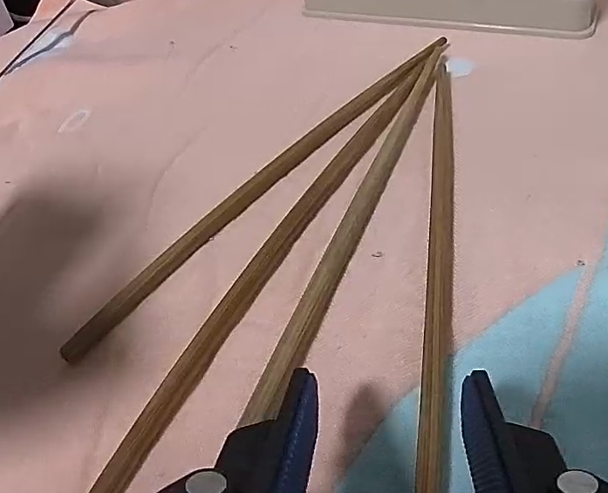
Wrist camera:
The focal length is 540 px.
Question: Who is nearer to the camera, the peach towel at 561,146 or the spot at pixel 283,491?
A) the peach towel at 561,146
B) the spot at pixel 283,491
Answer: B

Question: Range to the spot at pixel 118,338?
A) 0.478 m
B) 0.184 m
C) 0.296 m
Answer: B

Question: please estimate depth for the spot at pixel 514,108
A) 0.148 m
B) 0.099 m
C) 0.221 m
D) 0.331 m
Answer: C

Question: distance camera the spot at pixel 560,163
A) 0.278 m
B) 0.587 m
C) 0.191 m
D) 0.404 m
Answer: C

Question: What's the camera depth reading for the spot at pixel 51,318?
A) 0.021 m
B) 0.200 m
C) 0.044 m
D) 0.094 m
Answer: B

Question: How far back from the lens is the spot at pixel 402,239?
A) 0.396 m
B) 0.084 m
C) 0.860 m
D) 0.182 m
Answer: D

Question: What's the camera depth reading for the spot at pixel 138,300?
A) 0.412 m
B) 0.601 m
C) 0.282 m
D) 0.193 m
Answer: D

